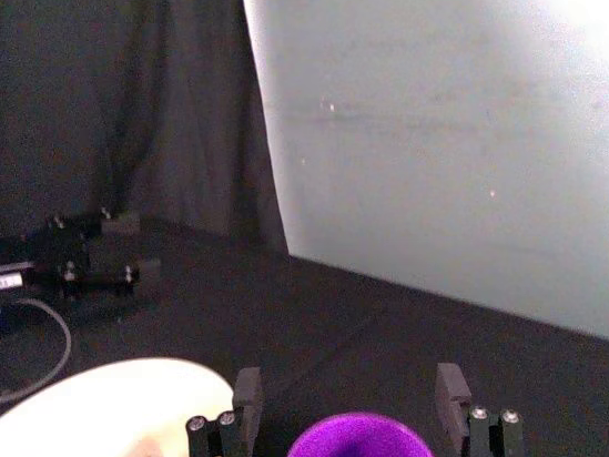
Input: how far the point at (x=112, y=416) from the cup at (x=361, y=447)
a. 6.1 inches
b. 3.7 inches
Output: a.
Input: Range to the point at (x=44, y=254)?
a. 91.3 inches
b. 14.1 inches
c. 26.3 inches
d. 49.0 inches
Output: b.
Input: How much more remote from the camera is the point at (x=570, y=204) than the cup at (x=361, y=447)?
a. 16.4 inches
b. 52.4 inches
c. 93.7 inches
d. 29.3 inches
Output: a.
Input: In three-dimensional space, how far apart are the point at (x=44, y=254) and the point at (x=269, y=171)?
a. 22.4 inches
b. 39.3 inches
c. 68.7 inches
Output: a.
